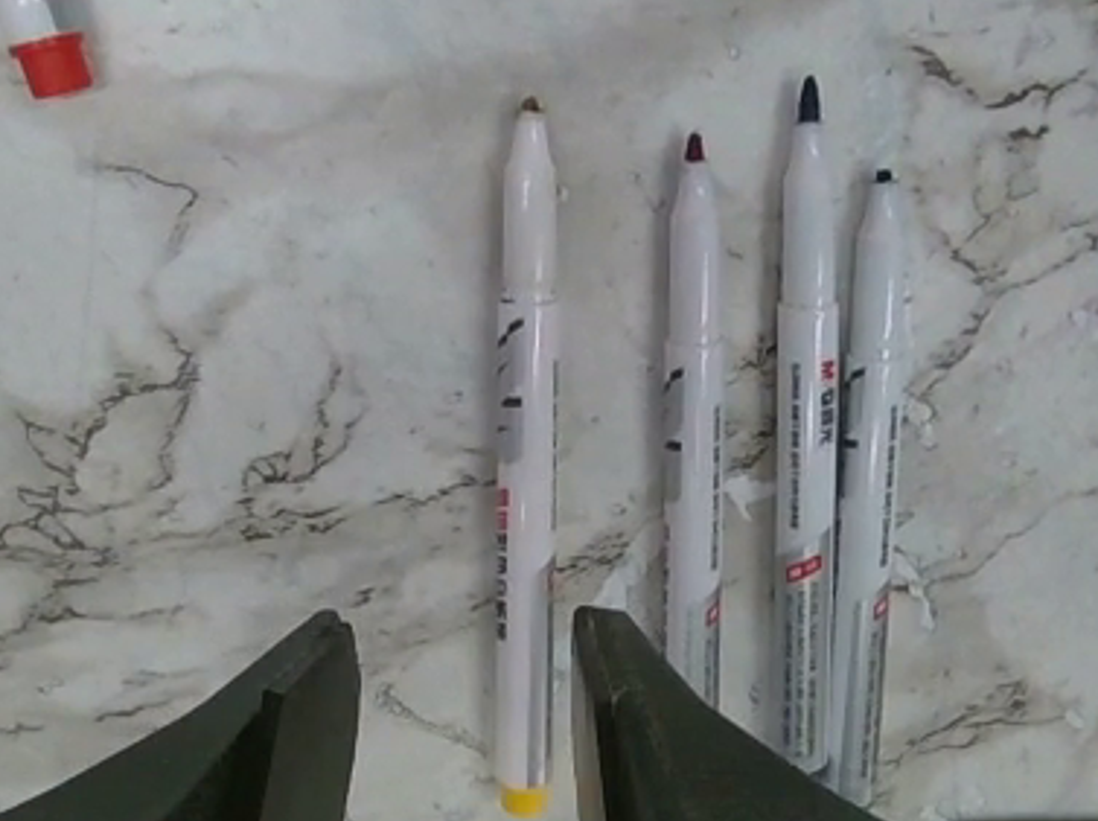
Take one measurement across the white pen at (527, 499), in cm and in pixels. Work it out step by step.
Physical size ≈ 12.8 cm
Opposite edges: (527, 103), (527, 816)
Size in pixels = 816 − 103 = 713 px
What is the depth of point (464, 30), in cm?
17.4
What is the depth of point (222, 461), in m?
0.19
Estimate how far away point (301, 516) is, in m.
0.20
